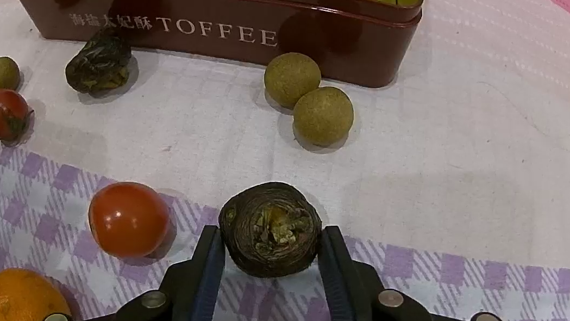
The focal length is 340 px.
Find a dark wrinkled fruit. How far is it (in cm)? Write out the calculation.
Pixel: (270, 228)
Edges: (226, 245), (318, 215)
Size in the image = sqrt((318 - 226)^2 + (245 - 215)^2) = 97 px
Physical size ≈ 3.4 cm
Depth = focal length * physical size / size in the image = 340 * 3.4 / 97 = 11.9 cm
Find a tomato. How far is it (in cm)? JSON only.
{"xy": [129, 218], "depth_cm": 10.6}
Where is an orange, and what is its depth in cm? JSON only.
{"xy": [17, 300], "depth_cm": 8.7}
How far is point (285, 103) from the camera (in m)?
0.145
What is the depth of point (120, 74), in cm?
15.4
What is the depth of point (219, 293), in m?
0.119
